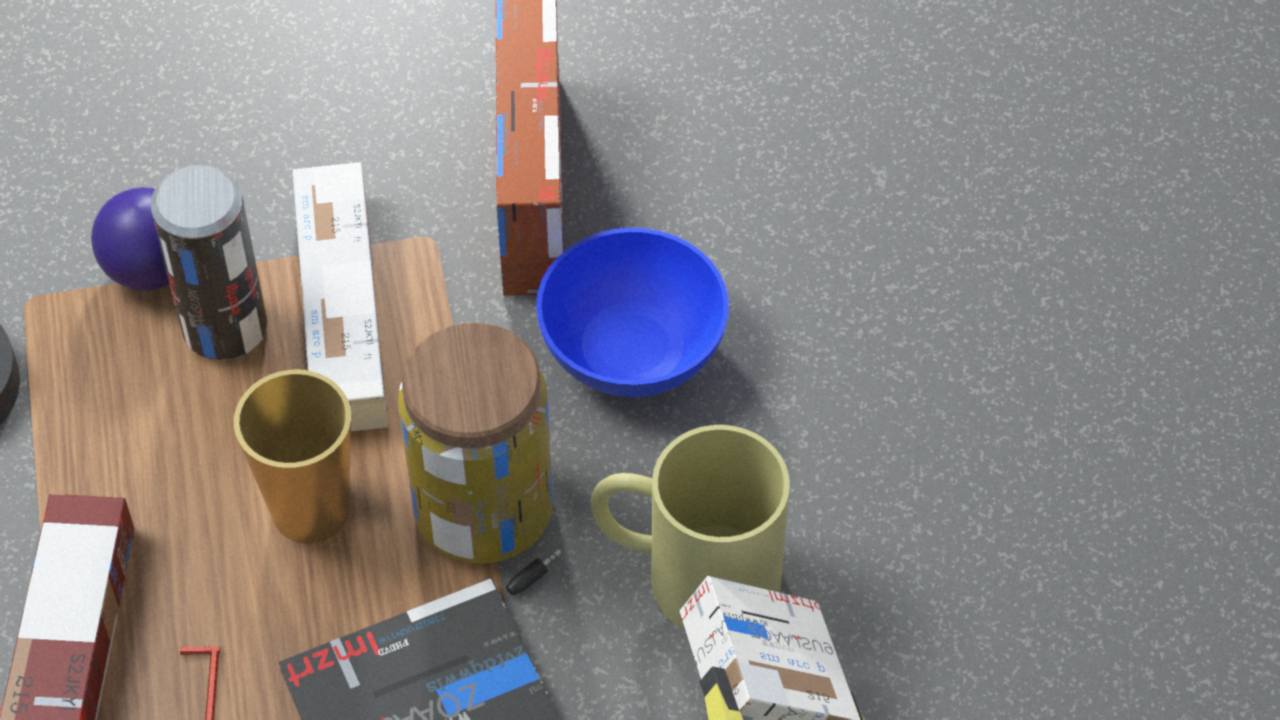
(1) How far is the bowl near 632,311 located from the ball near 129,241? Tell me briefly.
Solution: They're about 0.31 m apart.
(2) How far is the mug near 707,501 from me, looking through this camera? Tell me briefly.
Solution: The depth is 1.54 m.
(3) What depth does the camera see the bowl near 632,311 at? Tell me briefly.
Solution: 1.65 m, roughly.
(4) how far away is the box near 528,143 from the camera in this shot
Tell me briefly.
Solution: Maybe 1.61 m.
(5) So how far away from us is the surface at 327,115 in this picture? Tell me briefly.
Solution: 1.74 m, roughly.
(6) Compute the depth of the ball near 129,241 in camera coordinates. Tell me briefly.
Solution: About 1.61 m.
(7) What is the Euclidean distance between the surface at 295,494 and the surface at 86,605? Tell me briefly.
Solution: The distance is about 0.13 m.
